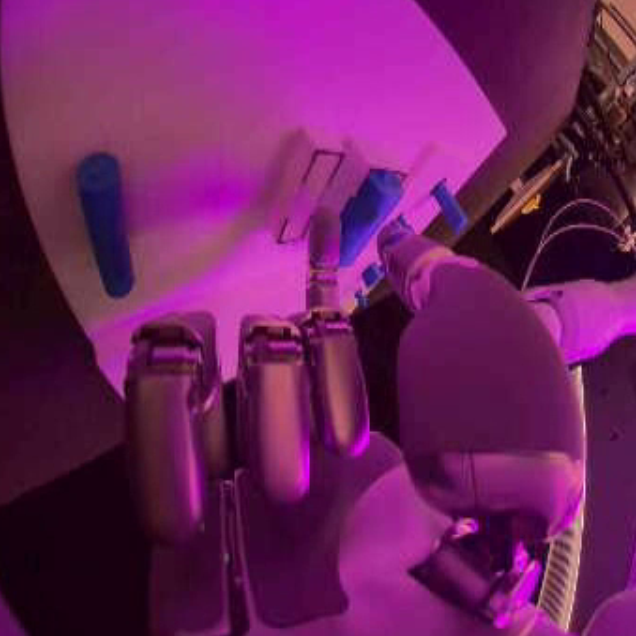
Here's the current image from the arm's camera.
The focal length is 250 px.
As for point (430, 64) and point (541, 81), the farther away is point (541, 81).
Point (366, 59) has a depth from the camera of 3.4 inches.
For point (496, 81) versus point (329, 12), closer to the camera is point (329, 12).
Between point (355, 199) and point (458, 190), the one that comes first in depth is point (355, 199).
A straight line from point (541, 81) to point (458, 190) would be 6.3 inches long.
